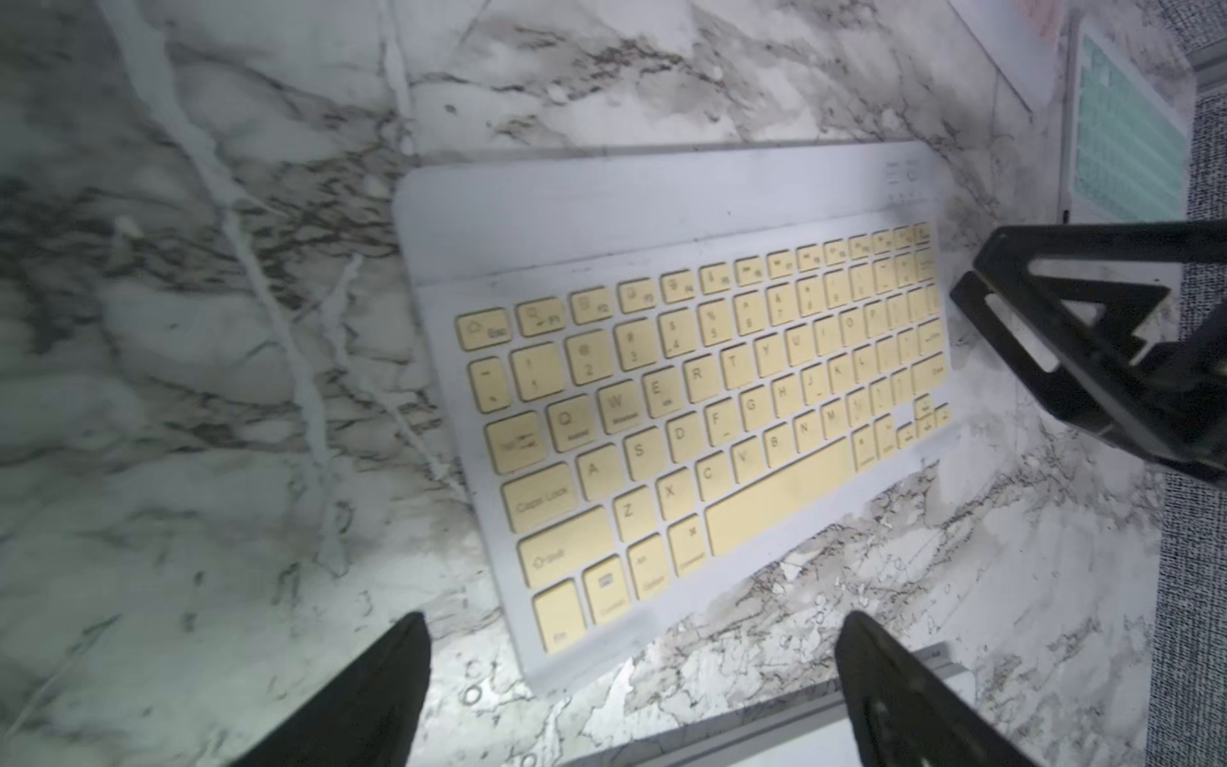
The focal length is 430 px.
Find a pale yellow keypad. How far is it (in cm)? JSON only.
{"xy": [483, 328], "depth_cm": 12.1}
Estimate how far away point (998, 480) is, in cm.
26.8
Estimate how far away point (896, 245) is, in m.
0.211
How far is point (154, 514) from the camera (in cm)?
9.2
